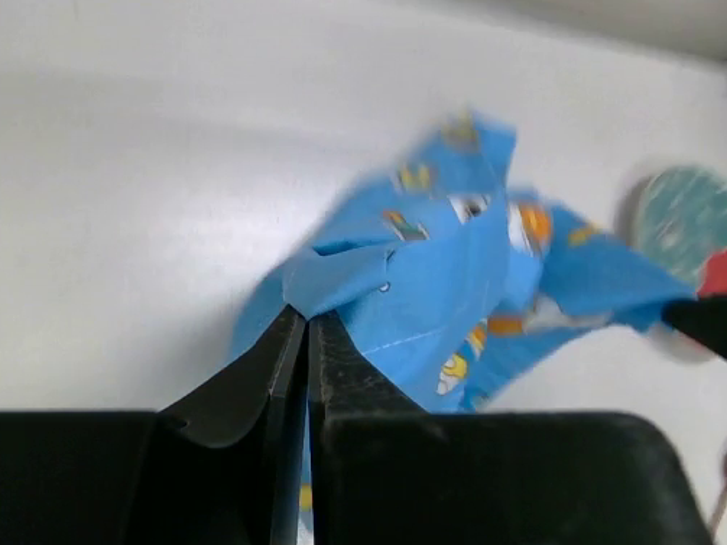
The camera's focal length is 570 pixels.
1. Please report how much more distance separates the camera from pixel (571, 344) than from pixel (270, 385). A rough figure will do.
19in.
2. Pixel (525, 113) from pixel (270, 385), distance? A rough figure will do.
22in.
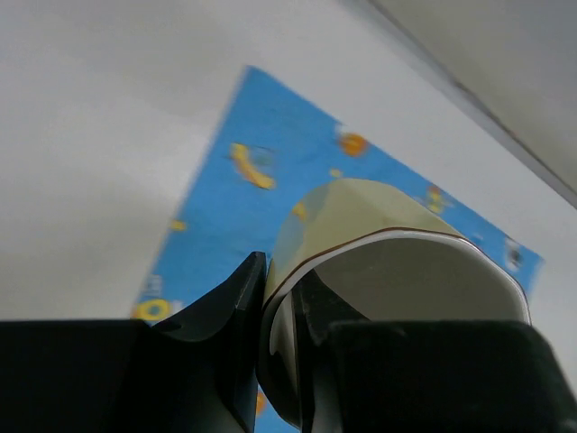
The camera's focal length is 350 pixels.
3. Pixel (171, 168) from pixel (13, 264), distance? A rough figure will do.
6in.
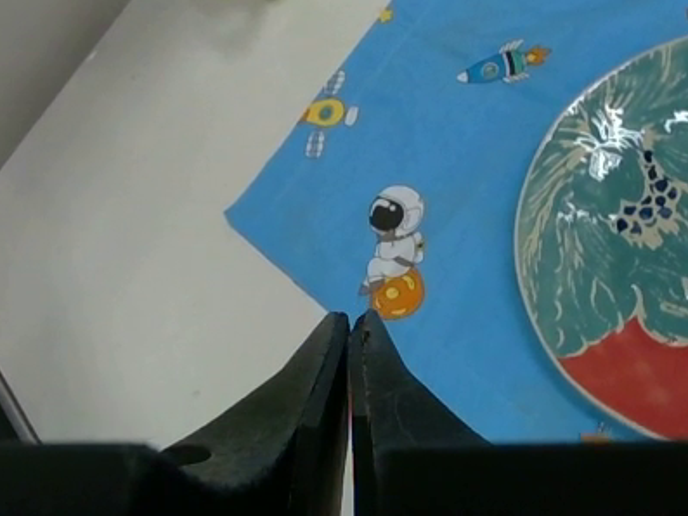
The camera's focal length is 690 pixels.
4. Pixel (434, 310) from pixel (122, 492), distance? A rough figure will do.
14in.
